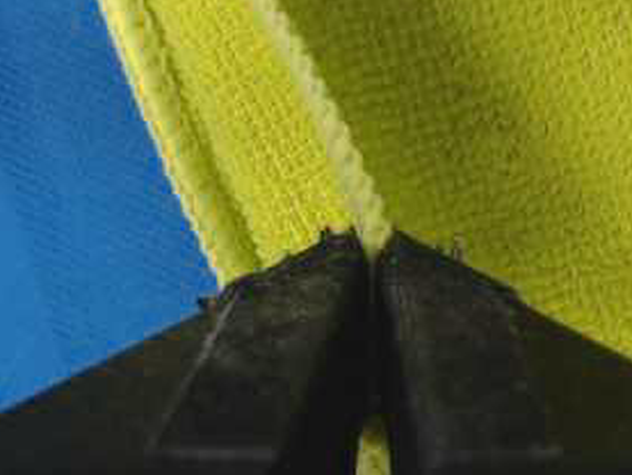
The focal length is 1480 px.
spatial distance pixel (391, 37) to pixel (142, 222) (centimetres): 4.5
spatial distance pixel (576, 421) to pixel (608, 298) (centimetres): 9.2
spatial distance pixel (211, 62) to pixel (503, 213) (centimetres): 4.0
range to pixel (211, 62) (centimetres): 17.3
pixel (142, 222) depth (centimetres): 20.2
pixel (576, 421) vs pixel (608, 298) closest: pixel (576, 421)
